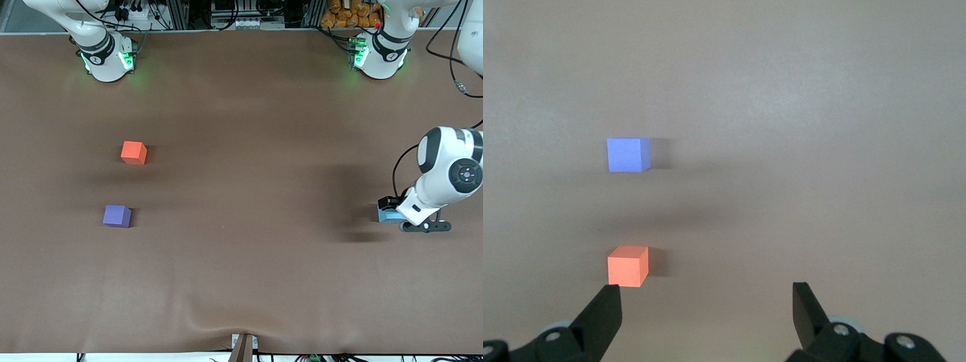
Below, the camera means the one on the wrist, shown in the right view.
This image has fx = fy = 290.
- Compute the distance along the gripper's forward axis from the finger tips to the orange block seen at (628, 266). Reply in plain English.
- Projected onto the approach axis, the distance from the fingertips to the orange block seen at (628, 266) comes to 15.1 in.
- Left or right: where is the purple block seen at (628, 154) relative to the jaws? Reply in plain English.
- In this image, the purple block seen at (628, 154) sits on the gripper's left.
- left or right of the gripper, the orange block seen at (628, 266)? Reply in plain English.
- To center on the orange block seen at (628, 266), the arm must translate left.
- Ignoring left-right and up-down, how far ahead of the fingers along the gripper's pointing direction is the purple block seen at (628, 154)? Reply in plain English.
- In the pointing direction, the distance still to close between the jaws and the purple block seen at (628, 154) is 14.4 in.
